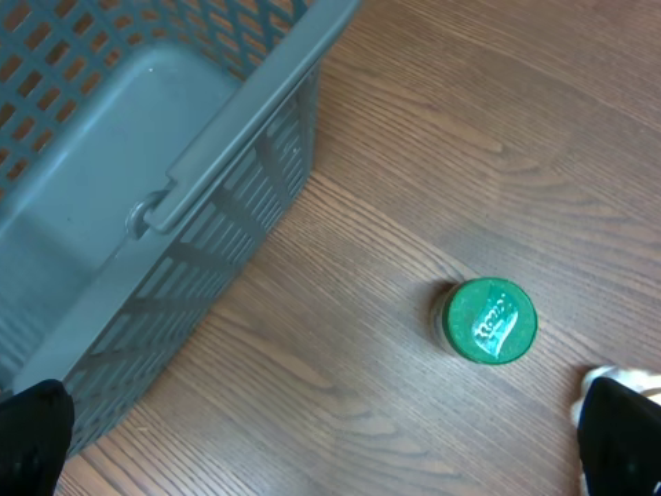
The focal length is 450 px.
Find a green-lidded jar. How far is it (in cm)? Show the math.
Location: (485, 323)
Opposite edges: (485, 279), (485, 363)
Size in pixels = 363 − 279 = 84 px
True size ≈ 6.3 cm
Depth = focal length × true size / size in pixels = 450 × 6.3 / 84 = 33.8 cm
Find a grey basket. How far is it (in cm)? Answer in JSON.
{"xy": [91, 126], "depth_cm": 44.5}
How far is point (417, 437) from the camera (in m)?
0.40
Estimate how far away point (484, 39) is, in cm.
46.3
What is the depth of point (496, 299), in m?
0.34
